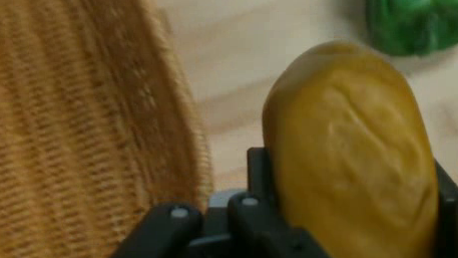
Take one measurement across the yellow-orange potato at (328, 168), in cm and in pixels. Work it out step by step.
Real size ≈ 3.9 cm
Endpoints: (273, 182), (429, 144)
Size in pixels = √((429 - 273)² + (182 - 144)²) = 161 px
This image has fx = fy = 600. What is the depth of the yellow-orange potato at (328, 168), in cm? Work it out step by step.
Depth = focal length × real size / size in pixels = 600 × 3.9 / 161 = 14.5 cm
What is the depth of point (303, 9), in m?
0.39
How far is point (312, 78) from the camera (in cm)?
15.5
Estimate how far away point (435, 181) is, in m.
0.14
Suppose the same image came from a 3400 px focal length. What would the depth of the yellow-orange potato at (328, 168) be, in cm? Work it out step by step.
Depth = focal length × real size / size in pixels = 3400 × 3.9 / 161 = 82.4 cm
